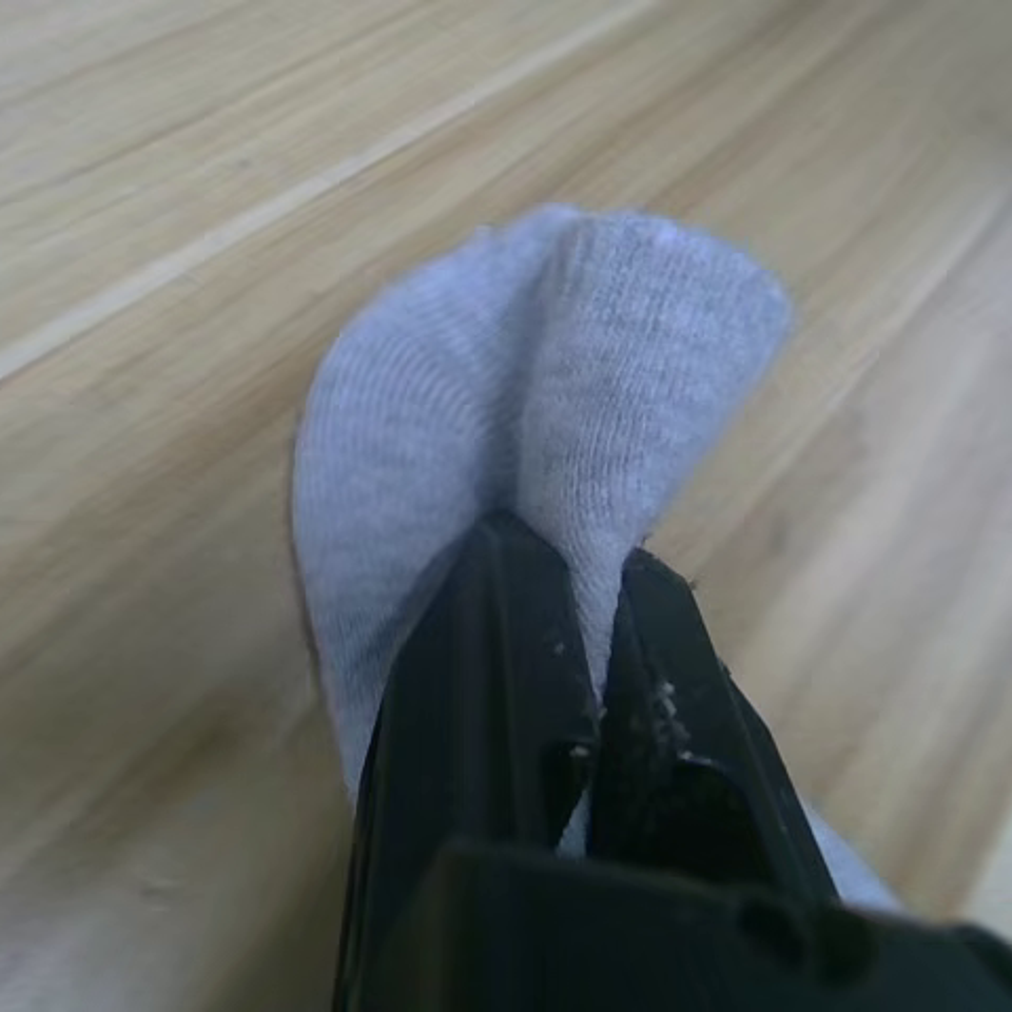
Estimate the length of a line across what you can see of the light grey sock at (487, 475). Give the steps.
True size ≈ 7.1 cm
Edge pixels: (339, 758), (625, 213)
Size in the image = √((625 - 339)² + (758 - 213)²) = 615 px
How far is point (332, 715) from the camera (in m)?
0.100
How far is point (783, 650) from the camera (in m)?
0.126
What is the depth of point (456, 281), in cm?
10.6
